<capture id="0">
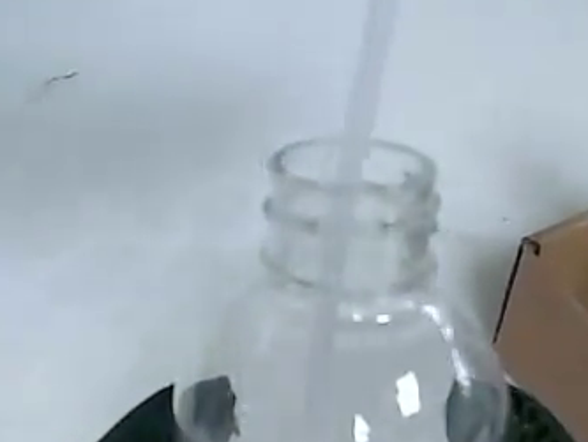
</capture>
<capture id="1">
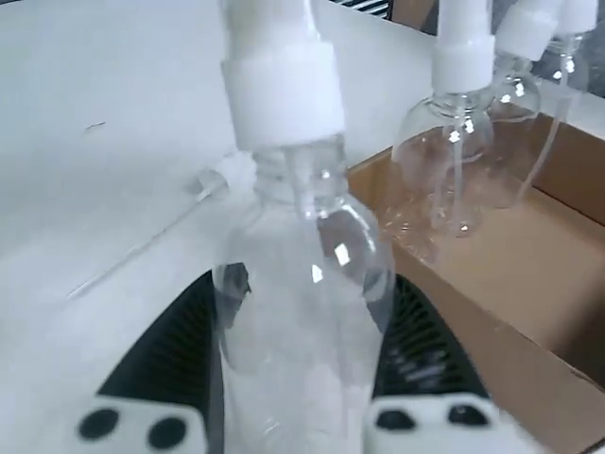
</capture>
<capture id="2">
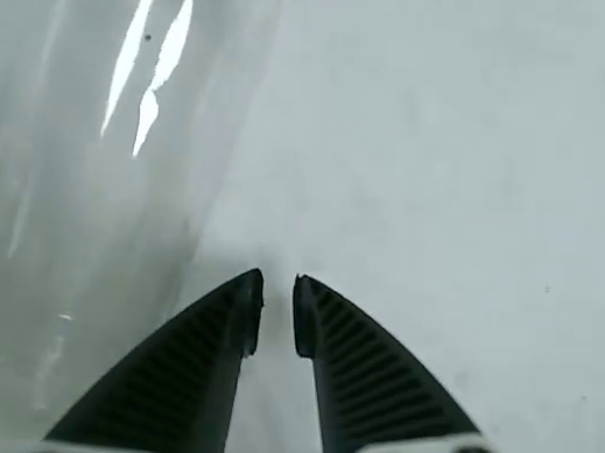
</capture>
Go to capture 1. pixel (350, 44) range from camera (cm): 45
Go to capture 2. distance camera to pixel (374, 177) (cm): 15
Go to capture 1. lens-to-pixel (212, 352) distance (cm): 10
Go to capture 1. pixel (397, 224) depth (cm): 26
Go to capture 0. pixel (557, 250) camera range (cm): 21
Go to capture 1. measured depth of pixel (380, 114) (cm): 36
